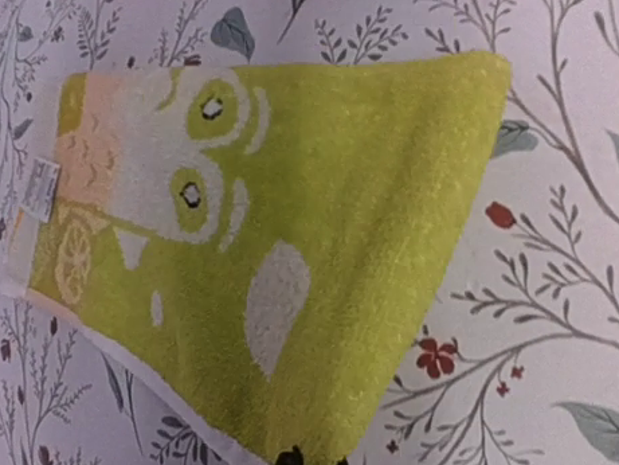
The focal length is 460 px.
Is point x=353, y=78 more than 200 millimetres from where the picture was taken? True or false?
false
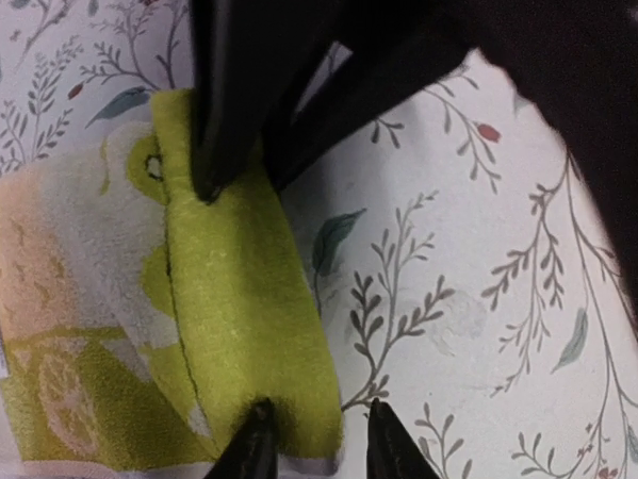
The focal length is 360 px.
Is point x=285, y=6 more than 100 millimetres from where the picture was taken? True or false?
false
